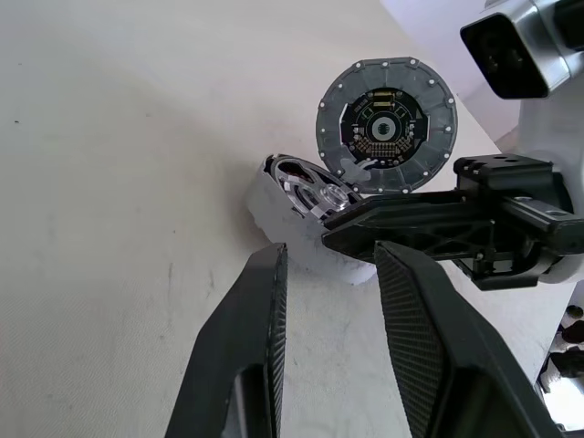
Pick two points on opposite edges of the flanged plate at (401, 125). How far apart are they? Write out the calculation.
Actual size ≈ 7.8 cm
Edge pixels: (317, 125), (456, 125)
Size in pixels = 456 - 317 = 139 px
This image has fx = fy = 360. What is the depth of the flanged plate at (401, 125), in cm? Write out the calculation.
Depth = focal length * actual size / size in pixels = 360 * 7.8 / 139 = 20.2 cm
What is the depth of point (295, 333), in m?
0.20
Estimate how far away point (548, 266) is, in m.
0.16
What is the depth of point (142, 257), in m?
0.17
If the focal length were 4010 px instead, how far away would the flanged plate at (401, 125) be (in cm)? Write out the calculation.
Depth = focal length * actual size / size in pixels = 4010 * 7.8 / 139 = 225.0 cm
